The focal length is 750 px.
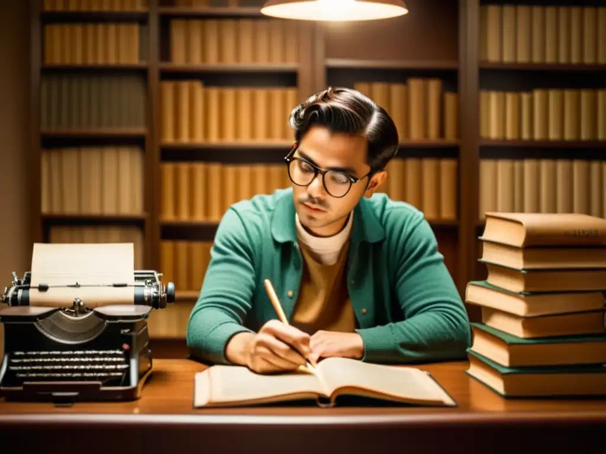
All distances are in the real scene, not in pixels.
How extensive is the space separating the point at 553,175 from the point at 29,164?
8.12ft

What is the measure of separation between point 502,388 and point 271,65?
250 cm

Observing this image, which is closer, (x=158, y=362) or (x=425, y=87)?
(x=158, y=362)

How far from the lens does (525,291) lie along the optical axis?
1320 mm

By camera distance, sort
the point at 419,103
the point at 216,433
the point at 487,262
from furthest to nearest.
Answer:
the point at 419,103 → the point at 487,262 → the point at 216,433

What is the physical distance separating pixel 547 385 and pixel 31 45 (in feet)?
9.83

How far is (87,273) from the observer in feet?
4.55

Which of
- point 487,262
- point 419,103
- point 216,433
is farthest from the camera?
point 419,103

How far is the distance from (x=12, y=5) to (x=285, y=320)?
304cm

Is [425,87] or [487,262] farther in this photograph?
[425,87]

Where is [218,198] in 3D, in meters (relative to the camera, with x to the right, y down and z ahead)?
(-0.40, -0.14, 3.57)

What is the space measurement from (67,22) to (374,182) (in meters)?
2.37

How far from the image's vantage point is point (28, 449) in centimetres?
116

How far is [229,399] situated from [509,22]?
2.85m

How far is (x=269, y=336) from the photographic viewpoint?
1.38 meters

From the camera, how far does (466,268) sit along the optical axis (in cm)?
360

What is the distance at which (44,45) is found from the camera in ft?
11.6

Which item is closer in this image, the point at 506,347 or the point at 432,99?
the point at 506,347

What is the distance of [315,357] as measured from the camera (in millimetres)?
1479

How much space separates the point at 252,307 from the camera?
1.93 m

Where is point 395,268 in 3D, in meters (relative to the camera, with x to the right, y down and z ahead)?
(0.24, 0.11, 1.96)

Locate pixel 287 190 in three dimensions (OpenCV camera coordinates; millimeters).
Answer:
(-41, -100, 2062)

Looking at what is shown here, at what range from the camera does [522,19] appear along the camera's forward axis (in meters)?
3.52
